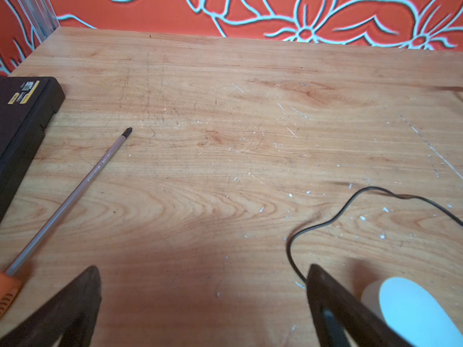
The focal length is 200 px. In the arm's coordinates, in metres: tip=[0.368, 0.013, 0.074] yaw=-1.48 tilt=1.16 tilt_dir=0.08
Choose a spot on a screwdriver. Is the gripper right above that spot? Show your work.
Screwdriver: at (59, 211)
Where the gripper would land: (199, 296)
Gap right in the picture ≈ -0.118 m
Gap up in the picture ≈ 0.057 m
Picture right, in the arm's axes = (cos(yaw), sin(yaw)) = (cos(-1.48), sin(-1.48)) = (0.091, -0.996)
Picture up, in the arm's axes = (-sin(yaw), cos(yaw)) = (0.996, 0.091)
Move = gap right × picture right + gap up × picture up = -0.118 × (0.091, -0.996) + 0.057 × (0.996, 0.091) = (0.046, 0.123) m
Target = tip + move = (0.368, 0.013) + (0.046, 0.123) = (0.414, 0.136) m
Distance to move = √(0.046² + 0.123²) = 0.131 m
Lined up (within 0.02 m)? 0.131 ≥ 0.02, so no
